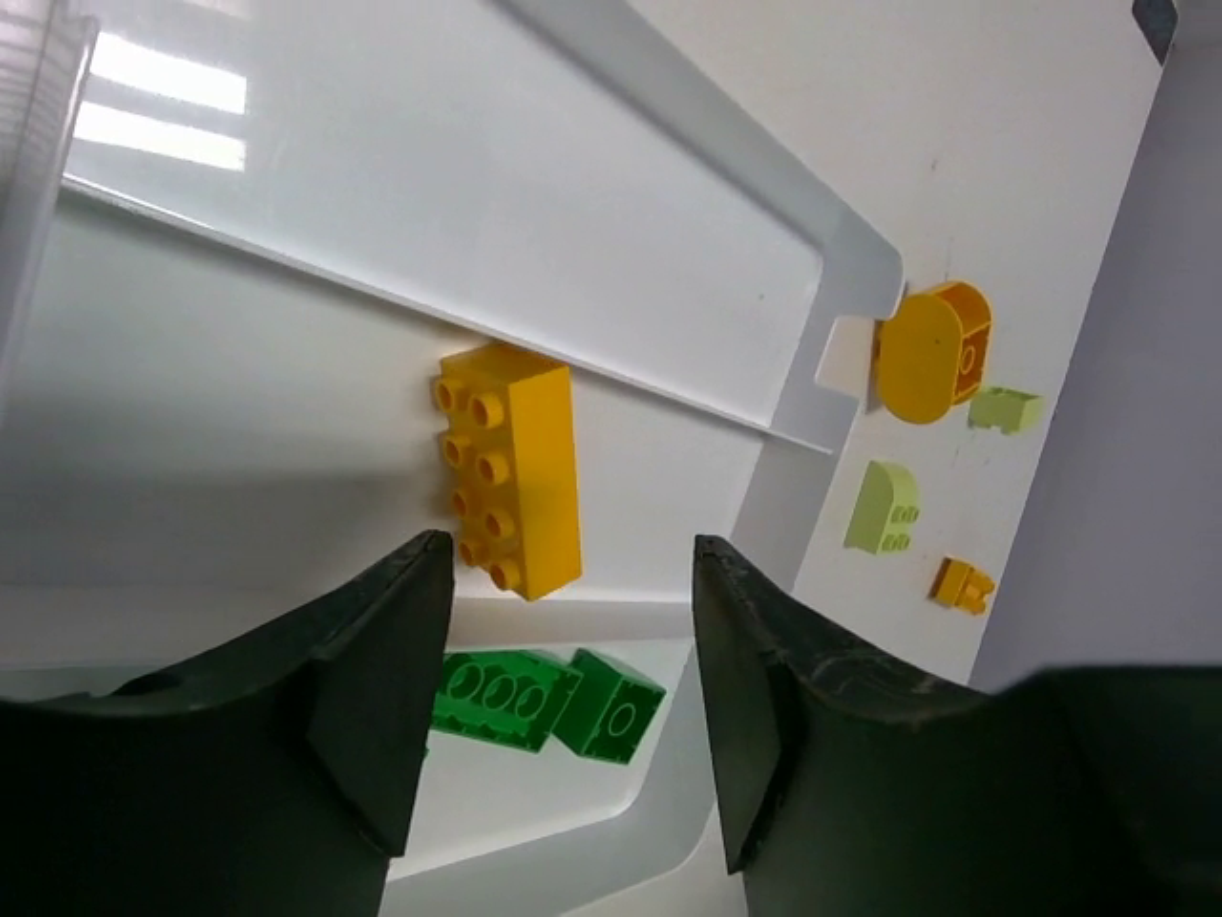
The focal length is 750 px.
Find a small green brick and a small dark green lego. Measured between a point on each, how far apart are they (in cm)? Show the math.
Small green brick: at (1003, 409), depth: about 46.4 cm
Small dark green lego: at (604, 721), depth: about 26.6 cm
Difference across the image: about 28.1 cm
Depth difference = 46.4 - 26.6 = 19.8 cm
Straight-line distance = sqrt(difference across the image^2 + depth difference^2) = sqrt(28.1^2 + 19.8^2) = 34.4 cm
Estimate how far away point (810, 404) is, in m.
0.31
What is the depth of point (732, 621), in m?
0.11
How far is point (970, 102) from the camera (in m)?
0.36
